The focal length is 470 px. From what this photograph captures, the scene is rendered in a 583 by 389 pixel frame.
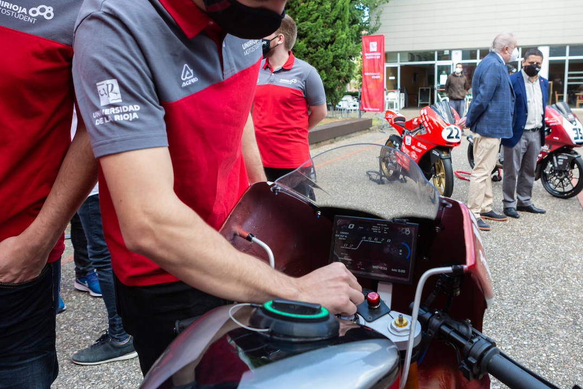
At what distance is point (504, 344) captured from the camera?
9.75 ft

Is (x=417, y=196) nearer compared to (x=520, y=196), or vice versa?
(x=417, y=196)

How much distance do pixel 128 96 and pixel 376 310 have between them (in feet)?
2.43

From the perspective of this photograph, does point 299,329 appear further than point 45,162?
No

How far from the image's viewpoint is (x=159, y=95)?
104 centimetres

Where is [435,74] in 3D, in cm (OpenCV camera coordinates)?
(723, -604, 2284)

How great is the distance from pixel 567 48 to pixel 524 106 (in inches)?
738

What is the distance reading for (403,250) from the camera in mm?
1289

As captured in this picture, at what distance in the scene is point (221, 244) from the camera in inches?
37.7

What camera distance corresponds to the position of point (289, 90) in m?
3.93

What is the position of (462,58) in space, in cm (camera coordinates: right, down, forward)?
(836, -665, 2214)

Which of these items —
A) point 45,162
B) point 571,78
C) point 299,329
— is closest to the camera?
point 299,329

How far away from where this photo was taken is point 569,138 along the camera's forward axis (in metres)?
5.96

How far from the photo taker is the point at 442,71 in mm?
22613

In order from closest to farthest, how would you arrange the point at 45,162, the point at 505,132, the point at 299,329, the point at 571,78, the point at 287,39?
the point at 299,329, the point at 45,162, the point at 287,39, the point at 505,132, the point at 571,78

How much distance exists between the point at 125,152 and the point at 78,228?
3.06m

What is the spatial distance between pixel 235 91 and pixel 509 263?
3.83 metres

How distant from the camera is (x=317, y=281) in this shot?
3.29 ft

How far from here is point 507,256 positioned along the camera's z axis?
4.41m

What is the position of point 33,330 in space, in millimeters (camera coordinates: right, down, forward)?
(-722, 382, 1365)

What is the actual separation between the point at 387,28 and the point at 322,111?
67.8 feet

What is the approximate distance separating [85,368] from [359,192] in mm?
2329

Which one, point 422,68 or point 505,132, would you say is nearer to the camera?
point 505,132
